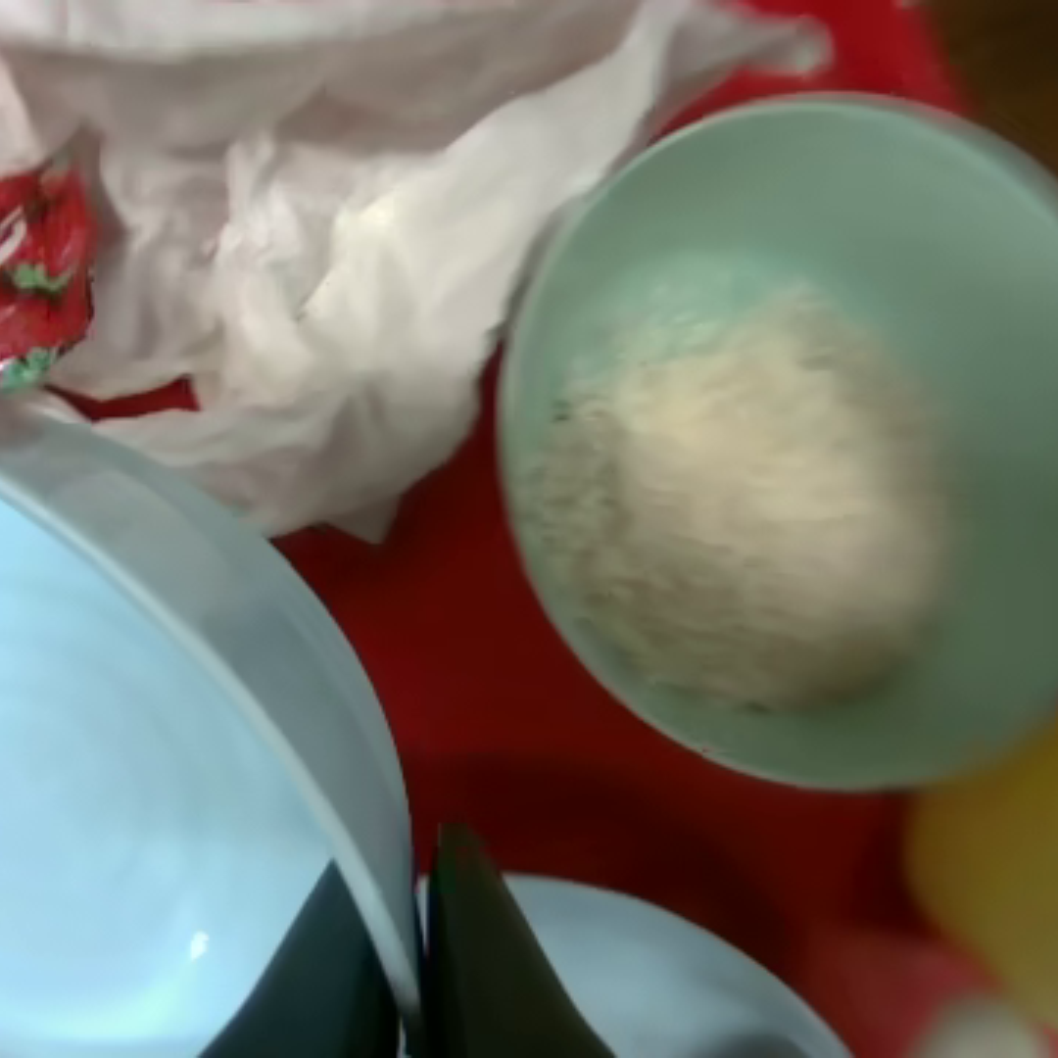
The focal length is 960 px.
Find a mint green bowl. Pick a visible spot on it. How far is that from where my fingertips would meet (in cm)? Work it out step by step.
Where the fingertips would meet: at (411, 870), depth ≈ 9.5 cm
Mint green bowl: at (853, 195), depth ≈ 18.3 cm
Forward = object depth − fingertip depth = 18.3 − 9.5 = 8.8 cm
Right of the fingertips ≈ 8.5 cm
Down from the fingertips ≈ -9.9 cm
Straight-line distance = √(forward² + right² + down²) = √(8.8² + 8.5² + (-9.9)²) = 15.7 cm
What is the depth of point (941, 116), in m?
0.212
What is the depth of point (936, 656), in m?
0.195
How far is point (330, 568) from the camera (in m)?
0.206
